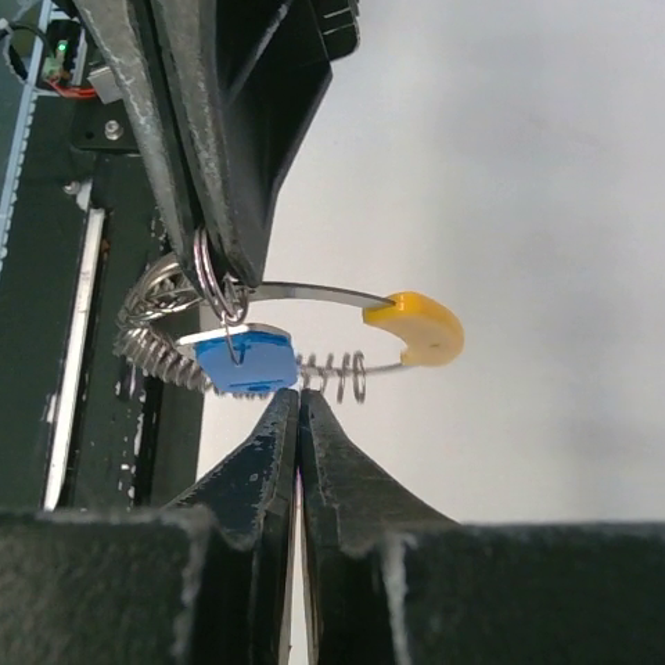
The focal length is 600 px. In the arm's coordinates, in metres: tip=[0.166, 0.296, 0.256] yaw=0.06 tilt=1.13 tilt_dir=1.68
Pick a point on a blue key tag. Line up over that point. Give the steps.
Blue key tag: pixel (248, 363)
Going straight down, the gripper lands at: (296, 401)
Gap right in the picture ≈ -0.008 m
Gap up in the picture ≈ 0.005 m
Picture right, in the arm's axes = (cos(yaw), sin(yaw)) = (cos(0.06), sin(0.06)) = (0.998, 0.060)
Picture up, in the arm's axes = (-sin(yaw), cos(yaw)) = (-0.060, 0.998)
Move = gap right × picture right + gap up × picture up = -0.008 × (0.998, 0.060) + 0.005 × (-0.060, 0.998) = (-0.008, 0.005) m
Target = tip + move = (0.166, 0.296) + (-0.008, 0.005) = (0.158, 0.301) m
Length of the move = √((-0.008)² + 0.005²) = 0.009 m
Lined up already (within 0.02 m)? 0.009 < 0.02, so yes
